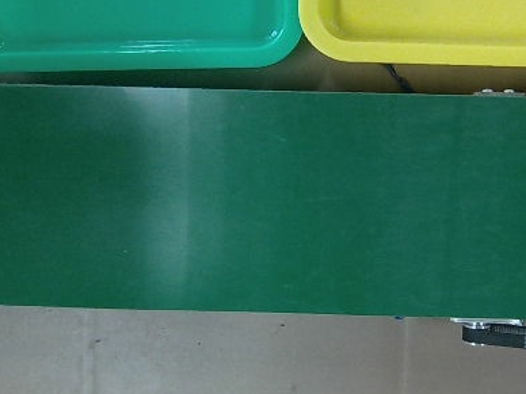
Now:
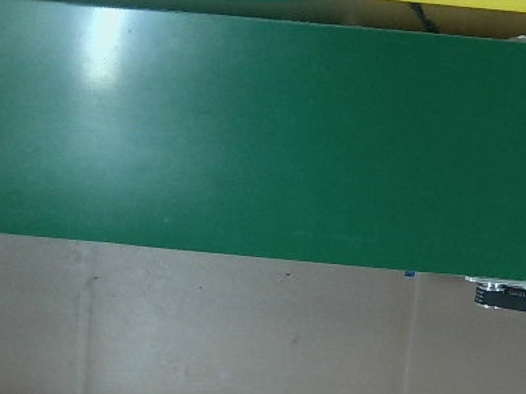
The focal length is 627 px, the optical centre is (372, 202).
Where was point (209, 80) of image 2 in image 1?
[197, 149]
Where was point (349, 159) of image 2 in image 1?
[332, 214]
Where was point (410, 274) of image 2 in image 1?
[399, 318]
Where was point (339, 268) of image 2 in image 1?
[331, 316]
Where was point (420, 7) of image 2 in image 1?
[392, 67]
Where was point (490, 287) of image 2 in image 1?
[475, 326]
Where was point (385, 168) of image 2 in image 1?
[367, 220]
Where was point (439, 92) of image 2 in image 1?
[413, 147]
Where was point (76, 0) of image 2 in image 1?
[68, 79]
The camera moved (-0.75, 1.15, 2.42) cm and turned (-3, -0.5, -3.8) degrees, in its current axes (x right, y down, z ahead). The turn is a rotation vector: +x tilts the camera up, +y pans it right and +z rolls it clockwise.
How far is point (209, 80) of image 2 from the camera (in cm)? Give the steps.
Match in image 1: (197, 149)
Lens distortion: small
With the camera's turn undone = (197, 149) rotated by (3, 0.5, 3.8) degrees = (207, 105)
Parallax in y = 105 - 80 = 25 px
Pixels from centre = 105 - 202 = -97 px
Depth = (focal length × move down - pixels from centre × move ahead) / parallax = (627 × 1.15 - (-97) × 2.42) / 25 = (721.05 - (-234.74)) / 25 = 955.79 / 25 = 38.2 cm
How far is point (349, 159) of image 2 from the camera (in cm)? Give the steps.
Match in image 1: (332, 214)
Lens distortion: small
With the camera's turn undone = (332, 214) rotated by (3, 0.5, 3.8) degrees = (338, 179)
Parallax in y = 179 - 159 = 20 px
Pixels from centre = 179 - 202 = -23 px
Depth = (focal length × move down - pixels from centre × move ahead) / parallax = (627 × 1.15 - (-23) × 2.42) / 20 = (721.05 - (-55.66)) / 20 = 776.71 / 20 = 38.8 cm
